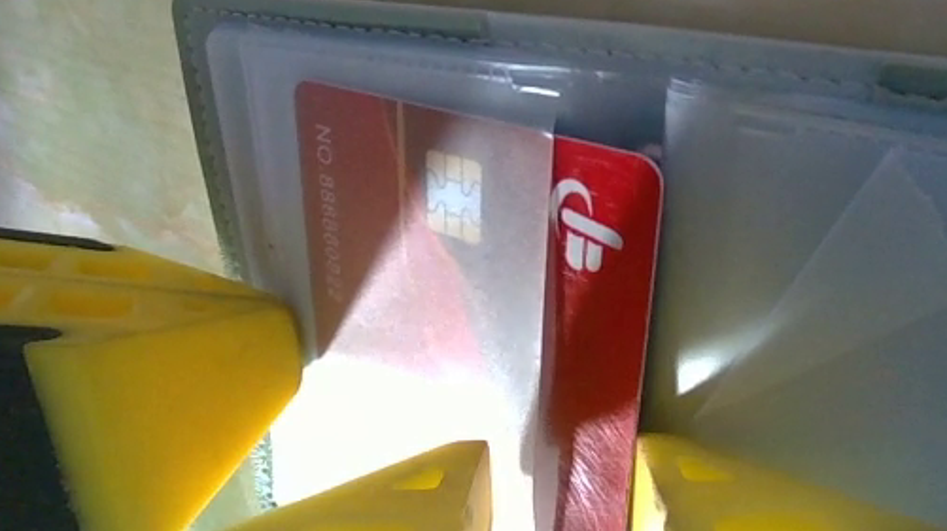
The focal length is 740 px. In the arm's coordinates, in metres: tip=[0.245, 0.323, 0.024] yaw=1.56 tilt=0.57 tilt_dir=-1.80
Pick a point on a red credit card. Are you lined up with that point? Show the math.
Red credit card: pixel (603, 297)
Where the gripper would land: (573, 459)
Error right in the picture ~ 0.005 m
Error up in the picture ~ 0.025 m
Picture right, in the arm's axes = (cos(yaw), sin(yaw)) = (cos(1.56), sin(1.56)) = (0.011, 1.000)
Picture up, in the arm's axes = (-sin(yaw), cos(yaw)) = (-1.000, 0.011)
Move = error right * picture right + error up * picture up = 0.005 * (0.011, 1.000) + 0.025 * (-1.000, 0.011) = (-0.025, 0.005) m
New position = tip + move = (0.245, 0.323) + (-0.025, 0.005) = (0.220, 0.328) m
Length of the move = sqrt((-0.025)**2 + 0.005**2) = 0.025 m
Lined up (within 0.02 m)? 0.025 >= 0.02, so no
